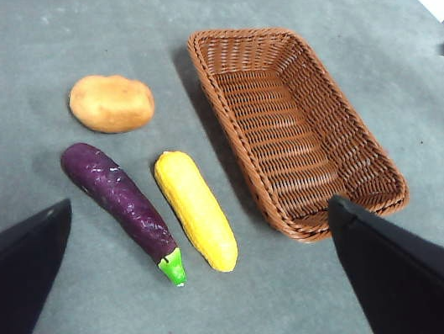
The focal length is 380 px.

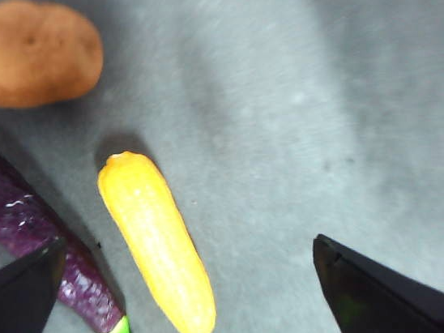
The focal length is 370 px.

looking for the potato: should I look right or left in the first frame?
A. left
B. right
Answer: A
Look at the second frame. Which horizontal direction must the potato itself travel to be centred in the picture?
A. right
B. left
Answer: A
